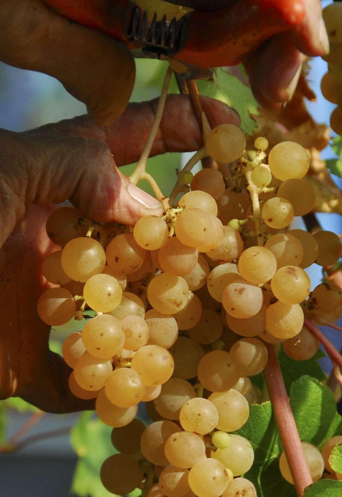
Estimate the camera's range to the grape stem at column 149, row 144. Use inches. Its depth is about 12.0in.
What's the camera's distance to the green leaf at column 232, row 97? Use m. Its depth is about 0.378m.
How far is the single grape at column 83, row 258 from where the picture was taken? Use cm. Its depth is about 28.4cm.
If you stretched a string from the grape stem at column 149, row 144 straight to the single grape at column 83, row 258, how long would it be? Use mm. That's roughly 52mm.
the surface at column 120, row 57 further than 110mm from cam yes
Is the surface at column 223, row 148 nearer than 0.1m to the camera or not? no
